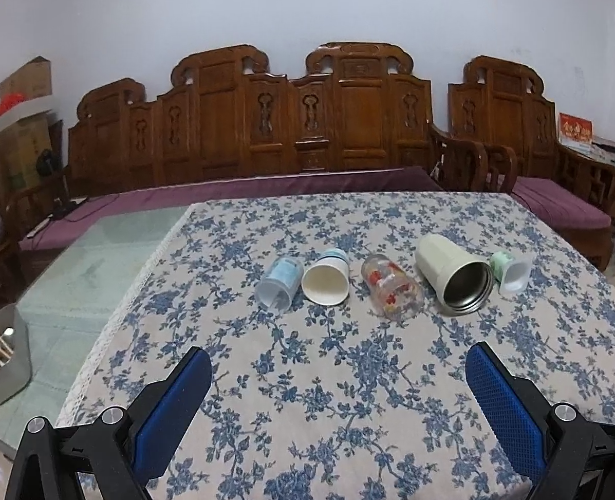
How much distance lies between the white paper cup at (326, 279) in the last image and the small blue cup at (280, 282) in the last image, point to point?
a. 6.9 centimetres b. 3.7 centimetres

a. 6.9 centimetres

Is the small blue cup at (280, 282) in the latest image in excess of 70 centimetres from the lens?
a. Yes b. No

b. No

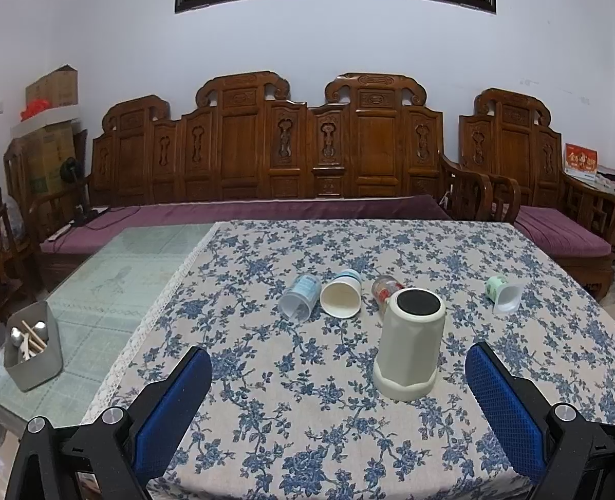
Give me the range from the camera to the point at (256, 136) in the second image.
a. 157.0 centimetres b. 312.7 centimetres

a. 157.0 centimetres

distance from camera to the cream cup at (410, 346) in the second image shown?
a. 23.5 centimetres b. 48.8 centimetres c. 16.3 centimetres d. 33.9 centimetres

d. 33.9 centimetres

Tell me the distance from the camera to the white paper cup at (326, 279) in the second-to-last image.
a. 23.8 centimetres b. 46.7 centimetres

b. 46.7 centimetres

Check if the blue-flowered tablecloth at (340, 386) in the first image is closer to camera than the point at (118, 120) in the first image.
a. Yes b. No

a. Yes

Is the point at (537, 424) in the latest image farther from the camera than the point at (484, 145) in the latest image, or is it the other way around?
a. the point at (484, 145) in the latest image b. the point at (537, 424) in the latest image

a. the point at (484, 145) in the latest image

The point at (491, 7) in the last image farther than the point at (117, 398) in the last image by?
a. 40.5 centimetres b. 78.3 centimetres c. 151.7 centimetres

b. 78.3 centimetres

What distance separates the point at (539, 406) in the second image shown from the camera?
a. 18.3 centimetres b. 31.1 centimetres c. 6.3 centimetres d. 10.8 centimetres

c. 6.3 centimetres

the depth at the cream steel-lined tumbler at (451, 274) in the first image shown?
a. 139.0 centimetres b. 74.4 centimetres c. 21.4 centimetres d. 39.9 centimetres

d. 39.9 centimetres

